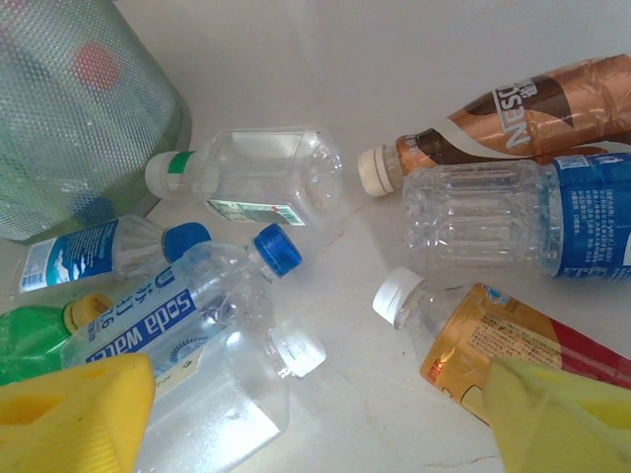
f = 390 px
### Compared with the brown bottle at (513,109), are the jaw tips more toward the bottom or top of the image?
bottom

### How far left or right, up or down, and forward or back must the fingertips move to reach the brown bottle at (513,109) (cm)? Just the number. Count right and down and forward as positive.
[+10.6, -4.0, +15.0]

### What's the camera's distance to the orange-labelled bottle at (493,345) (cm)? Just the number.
16.4

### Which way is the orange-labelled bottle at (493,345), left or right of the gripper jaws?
right

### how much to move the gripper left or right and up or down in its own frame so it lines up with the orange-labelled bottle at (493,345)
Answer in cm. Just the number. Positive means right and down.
[+7.5, +4.3]

